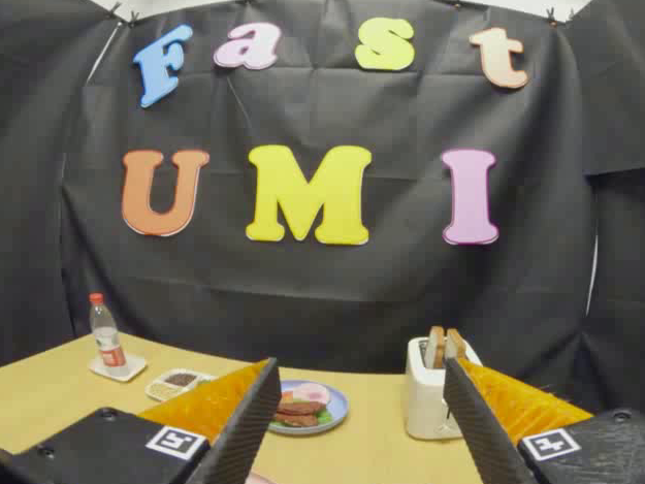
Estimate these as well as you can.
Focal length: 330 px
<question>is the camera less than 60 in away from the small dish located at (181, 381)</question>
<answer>yes</answer>
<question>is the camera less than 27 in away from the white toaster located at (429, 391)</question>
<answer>yes</answer>
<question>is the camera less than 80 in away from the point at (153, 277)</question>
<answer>yes</answer>
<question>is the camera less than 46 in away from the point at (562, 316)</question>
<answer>yes</answer>
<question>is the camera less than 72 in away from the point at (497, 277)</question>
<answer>yes</answer>
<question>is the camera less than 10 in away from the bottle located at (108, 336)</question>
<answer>no</answer>
